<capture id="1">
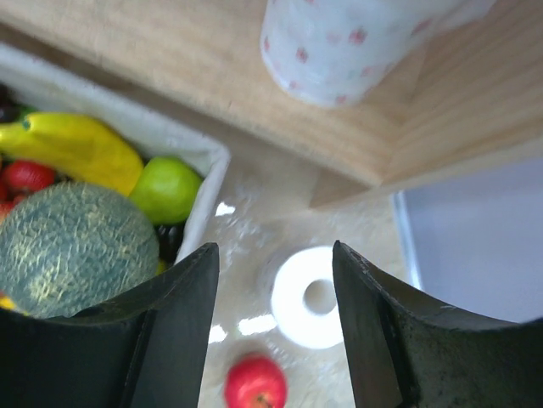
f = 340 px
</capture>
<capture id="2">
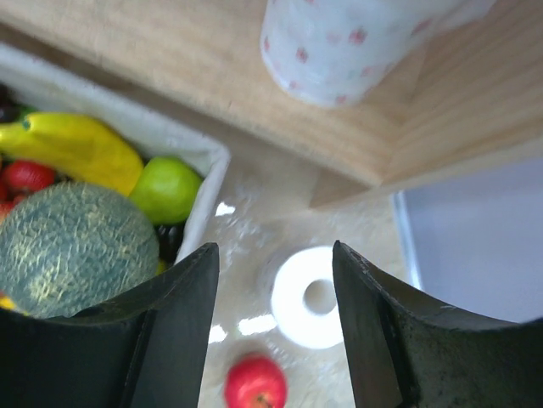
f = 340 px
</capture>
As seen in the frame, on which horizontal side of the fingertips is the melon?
left
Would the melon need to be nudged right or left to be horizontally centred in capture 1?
right
